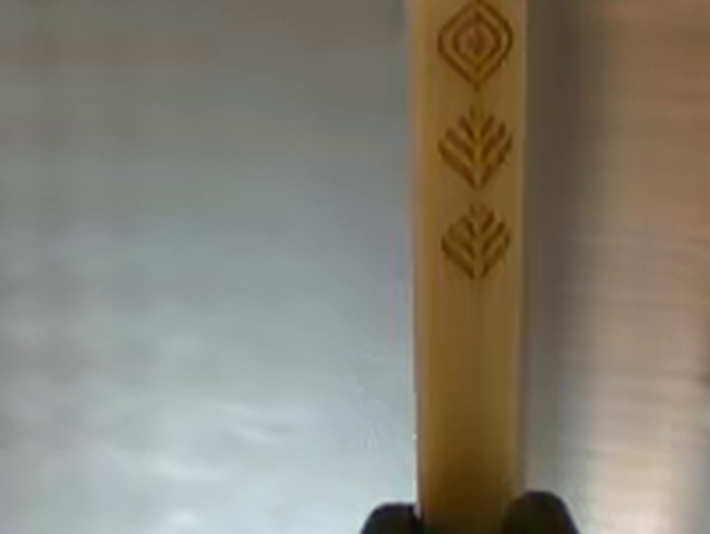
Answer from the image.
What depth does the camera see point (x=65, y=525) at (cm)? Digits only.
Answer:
28.3
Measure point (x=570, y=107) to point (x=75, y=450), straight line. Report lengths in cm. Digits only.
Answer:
14.0
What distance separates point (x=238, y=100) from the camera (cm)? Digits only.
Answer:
25.2
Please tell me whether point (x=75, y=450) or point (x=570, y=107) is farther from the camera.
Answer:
point (x=75, y=450)
